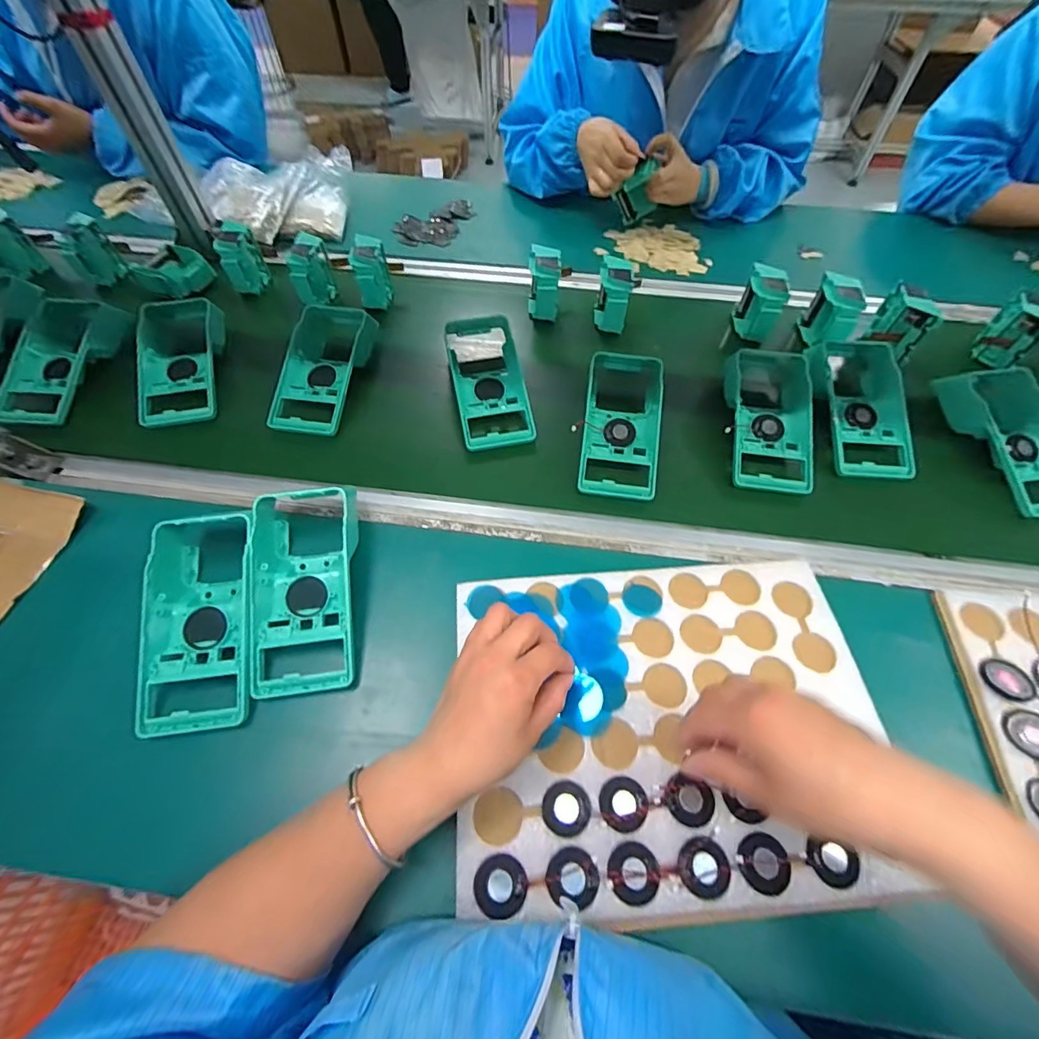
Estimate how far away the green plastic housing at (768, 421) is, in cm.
52.8
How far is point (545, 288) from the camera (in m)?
0.611
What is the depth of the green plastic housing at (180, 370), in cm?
56.9
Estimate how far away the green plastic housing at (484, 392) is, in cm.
54.8
